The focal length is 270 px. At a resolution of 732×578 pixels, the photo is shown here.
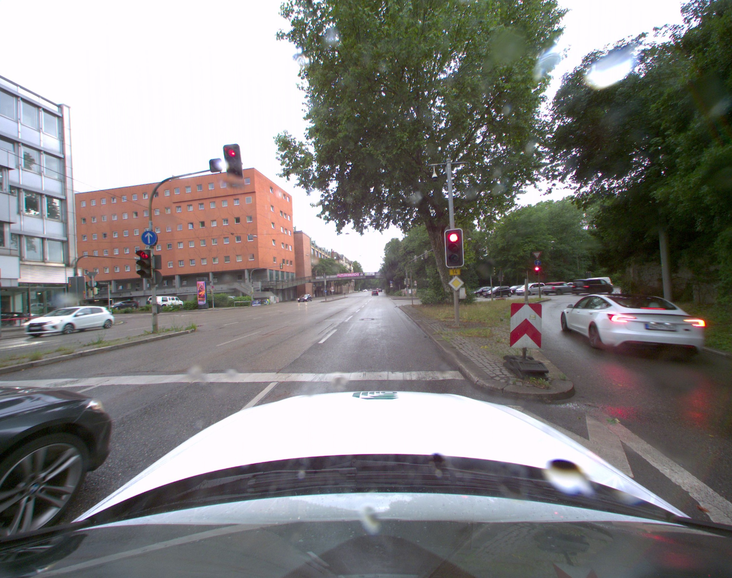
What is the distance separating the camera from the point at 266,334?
10279 mm

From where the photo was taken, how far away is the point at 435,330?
8835 mm

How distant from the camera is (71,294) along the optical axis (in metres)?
19.0

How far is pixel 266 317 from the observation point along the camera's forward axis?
17.7 metres

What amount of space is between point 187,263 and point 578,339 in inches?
2701

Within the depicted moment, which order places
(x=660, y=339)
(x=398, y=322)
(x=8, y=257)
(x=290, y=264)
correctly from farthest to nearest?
(x=290, y=264), (x=8, y=257), (x=398, y=322), (x=660, y=339)

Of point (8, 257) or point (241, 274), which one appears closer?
point (8, 257)

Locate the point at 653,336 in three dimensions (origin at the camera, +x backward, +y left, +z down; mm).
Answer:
(-5946, -6131, 1045)

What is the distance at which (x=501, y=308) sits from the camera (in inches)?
660

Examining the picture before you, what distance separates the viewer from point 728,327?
27.6 feet

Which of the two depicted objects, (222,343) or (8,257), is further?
(8,257)

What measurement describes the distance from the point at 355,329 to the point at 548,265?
61.8 m

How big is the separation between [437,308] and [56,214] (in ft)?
107

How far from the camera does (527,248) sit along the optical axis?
52.0m

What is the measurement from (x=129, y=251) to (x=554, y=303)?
7996 cm

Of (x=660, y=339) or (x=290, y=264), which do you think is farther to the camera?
(x=290, y=264)

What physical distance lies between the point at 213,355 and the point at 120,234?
7729cm

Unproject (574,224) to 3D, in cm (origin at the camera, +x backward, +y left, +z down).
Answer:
(-6315, -4693, -1430)

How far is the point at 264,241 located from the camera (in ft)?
193

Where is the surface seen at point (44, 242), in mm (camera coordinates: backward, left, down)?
(-21995, 26244, -3549)

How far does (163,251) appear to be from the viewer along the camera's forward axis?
60038 mm

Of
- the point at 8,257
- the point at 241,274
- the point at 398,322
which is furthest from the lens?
the point at 241,274

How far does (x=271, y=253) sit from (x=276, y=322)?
5107 cm
